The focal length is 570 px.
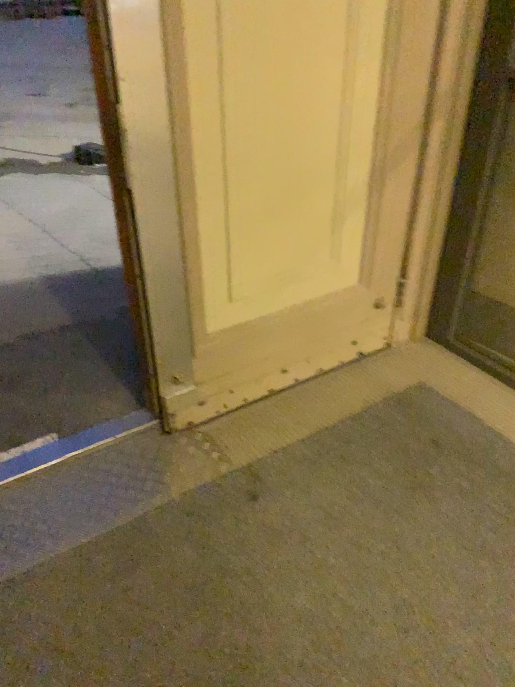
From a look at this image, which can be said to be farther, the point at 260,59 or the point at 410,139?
the point at 410,139

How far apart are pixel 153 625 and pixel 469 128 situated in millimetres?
1960

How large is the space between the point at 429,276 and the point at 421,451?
84 centimetres

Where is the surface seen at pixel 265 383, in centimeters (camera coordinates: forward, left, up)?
(225, -4, -19)

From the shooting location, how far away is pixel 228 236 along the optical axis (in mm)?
1851

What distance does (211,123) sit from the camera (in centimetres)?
164

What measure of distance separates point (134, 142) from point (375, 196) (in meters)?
0.98

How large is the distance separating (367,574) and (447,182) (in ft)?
4.88

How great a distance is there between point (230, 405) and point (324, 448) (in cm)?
40

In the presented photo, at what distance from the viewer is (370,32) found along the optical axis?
70.2 inches

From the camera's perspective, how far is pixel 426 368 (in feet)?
8.02

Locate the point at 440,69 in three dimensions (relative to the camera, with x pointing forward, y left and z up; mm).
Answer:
(2018, -652, 946)

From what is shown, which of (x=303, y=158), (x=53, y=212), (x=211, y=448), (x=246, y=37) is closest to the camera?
(x=246, y=37)

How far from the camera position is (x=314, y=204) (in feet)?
6.54

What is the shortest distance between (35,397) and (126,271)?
2.59ft

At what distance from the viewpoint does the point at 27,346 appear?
2.56 m

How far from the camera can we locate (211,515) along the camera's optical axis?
178cm

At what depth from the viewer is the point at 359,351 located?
250 cm

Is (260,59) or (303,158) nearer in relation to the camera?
(260,59)

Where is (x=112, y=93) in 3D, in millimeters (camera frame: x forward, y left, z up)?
(1447, 366, 617)

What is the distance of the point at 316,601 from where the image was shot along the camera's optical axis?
5.05 feet

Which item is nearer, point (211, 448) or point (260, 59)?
point (260, 59)

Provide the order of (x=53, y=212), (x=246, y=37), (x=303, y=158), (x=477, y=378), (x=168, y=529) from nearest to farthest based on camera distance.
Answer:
(x=246, y=37)
(x=168, y=529)
(x=303, y=158)
(x=477, y=378)
(x=53, y=212)
